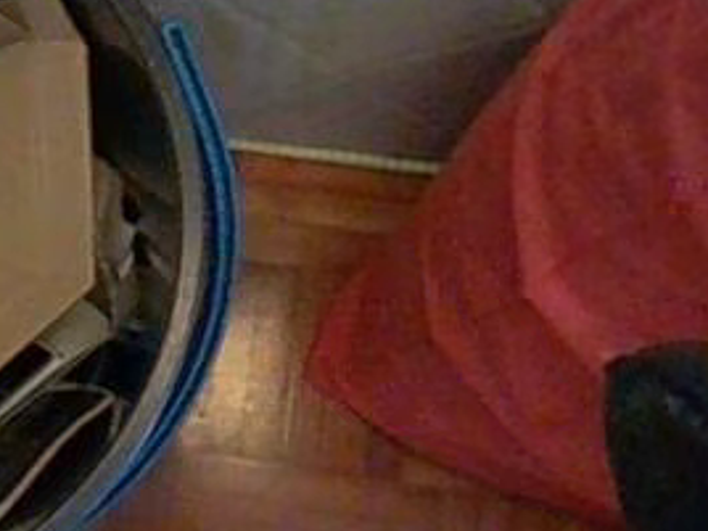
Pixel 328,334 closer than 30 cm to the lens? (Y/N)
N
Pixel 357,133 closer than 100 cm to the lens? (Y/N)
Y
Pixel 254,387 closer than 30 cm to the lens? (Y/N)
N
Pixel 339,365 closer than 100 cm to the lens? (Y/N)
Y
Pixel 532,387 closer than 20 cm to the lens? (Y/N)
N
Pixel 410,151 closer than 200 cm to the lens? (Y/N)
Y
